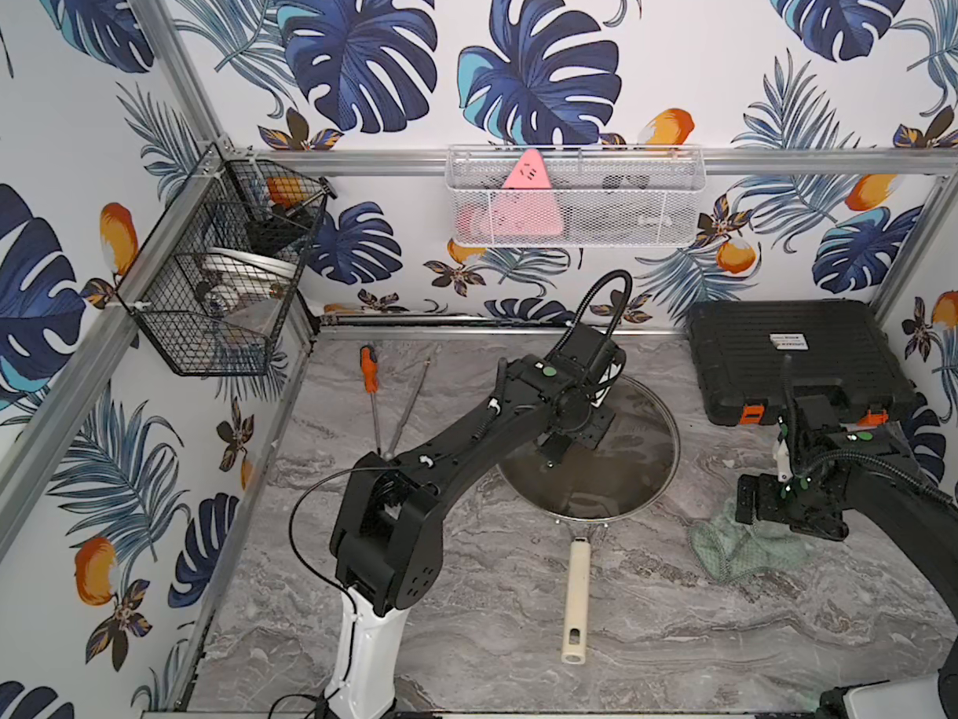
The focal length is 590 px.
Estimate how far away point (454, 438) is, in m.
0.573
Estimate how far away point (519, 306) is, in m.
1.254
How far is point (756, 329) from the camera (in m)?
1.170
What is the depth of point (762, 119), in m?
0.910
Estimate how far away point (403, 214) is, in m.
1.056
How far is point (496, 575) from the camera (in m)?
0.910
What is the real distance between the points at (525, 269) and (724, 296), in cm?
41.6
